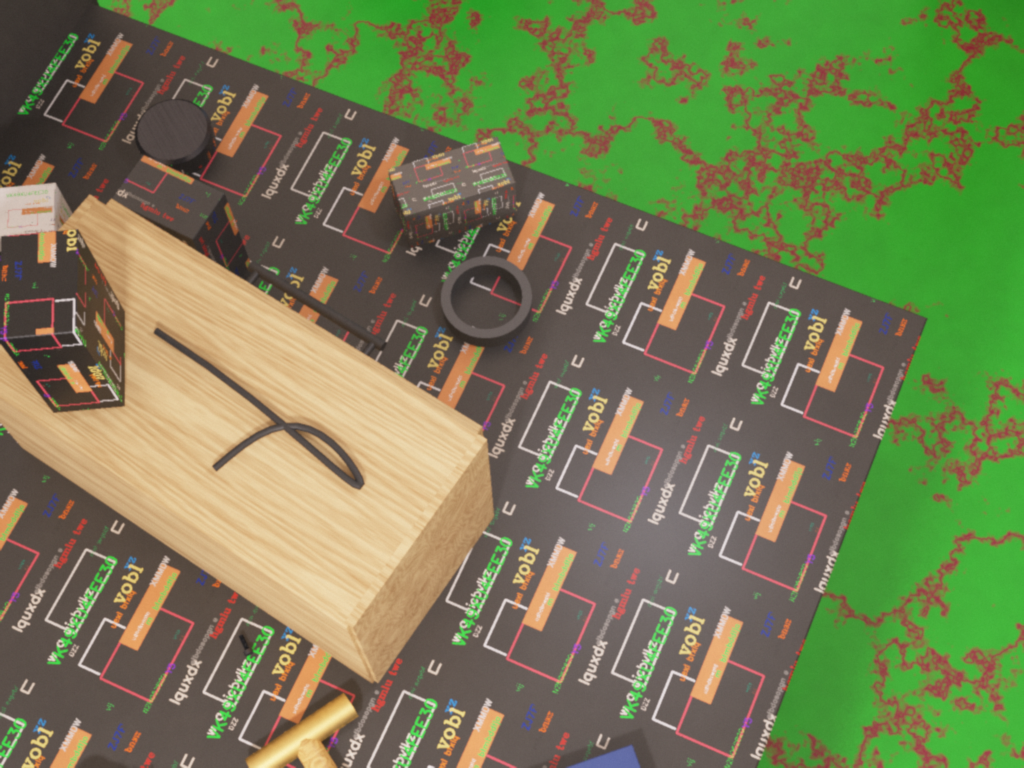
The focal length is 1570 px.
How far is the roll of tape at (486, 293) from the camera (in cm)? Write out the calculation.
Real span ≈ 10.1 cm
Opposite edges: (486, 256), (486, 347)
Span in pixels = 347 - 256 = 91 px
Depth = focal length × real span / span in pixels = 1570 × 10.1 / 91 = 174.3 cm
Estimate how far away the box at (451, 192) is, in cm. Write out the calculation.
Real span ≈ 12.7 cm
Opposite edges: (396, 209), (511, 174)
Span in pixels = √((511 - 396)² + (209 - 174)²) = 120 px
Depth = focal length × real span / span in pixels = 1570 × 12.7 / 120 = 166.2 cm
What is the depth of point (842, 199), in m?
2.53
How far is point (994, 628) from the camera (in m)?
2.25
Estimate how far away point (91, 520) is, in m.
1.60
